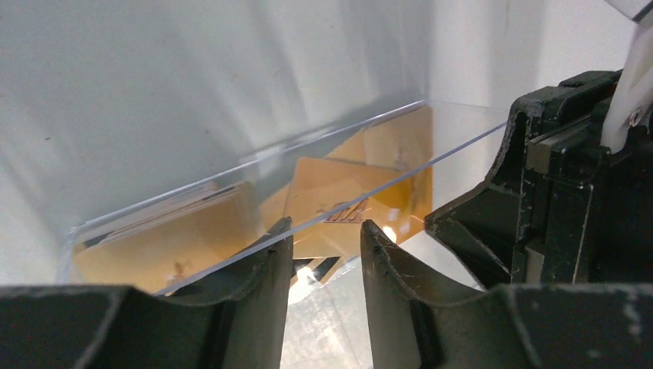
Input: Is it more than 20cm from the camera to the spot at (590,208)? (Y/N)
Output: N
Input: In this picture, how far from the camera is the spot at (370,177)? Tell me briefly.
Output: 19.1cm, roughly.
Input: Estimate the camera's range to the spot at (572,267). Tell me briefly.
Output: Estimated at 10.3cm.
